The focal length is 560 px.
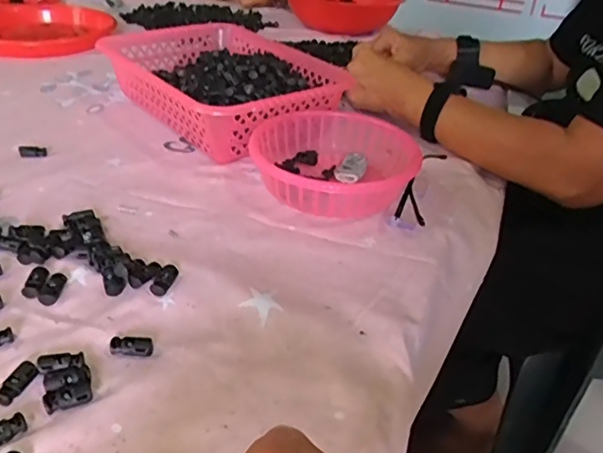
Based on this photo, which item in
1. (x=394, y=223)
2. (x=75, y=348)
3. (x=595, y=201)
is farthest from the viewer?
(x=595, y=201)

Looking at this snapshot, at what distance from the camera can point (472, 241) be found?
534 mm

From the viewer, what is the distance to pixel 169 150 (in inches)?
24.85

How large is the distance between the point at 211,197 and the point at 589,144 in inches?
15.31

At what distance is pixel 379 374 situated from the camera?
372mm

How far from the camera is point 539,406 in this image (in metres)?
0.675

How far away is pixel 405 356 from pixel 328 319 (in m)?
0.063

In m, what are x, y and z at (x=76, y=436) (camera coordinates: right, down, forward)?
(-0.131, 0.122, 0.324)

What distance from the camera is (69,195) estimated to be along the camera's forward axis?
533 millimetres

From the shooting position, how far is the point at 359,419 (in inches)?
13.45

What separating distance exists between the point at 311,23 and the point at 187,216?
71.1 cm

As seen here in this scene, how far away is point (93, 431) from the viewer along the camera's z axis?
32.7 cm

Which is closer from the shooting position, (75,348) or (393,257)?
(75,348)

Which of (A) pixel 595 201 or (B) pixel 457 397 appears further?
(B) pixel 457 397

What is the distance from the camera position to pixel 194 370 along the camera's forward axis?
1.217ft

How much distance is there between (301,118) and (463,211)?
203 mm

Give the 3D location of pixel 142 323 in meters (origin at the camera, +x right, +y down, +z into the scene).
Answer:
(-0.114, 0.069, 0.398)

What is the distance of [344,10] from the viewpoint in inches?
42.62

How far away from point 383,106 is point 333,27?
461mm

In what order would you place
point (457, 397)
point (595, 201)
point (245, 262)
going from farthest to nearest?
point (457, 397)
point (595, 201)
point (245, 262)

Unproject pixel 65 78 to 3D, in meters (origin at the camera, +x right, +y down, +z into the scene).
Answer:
(-0.330, -0.206, 0.780)

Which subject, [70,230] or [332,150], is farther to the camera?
[332,150]

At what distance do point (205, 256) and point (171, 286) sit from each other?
1.86 inches
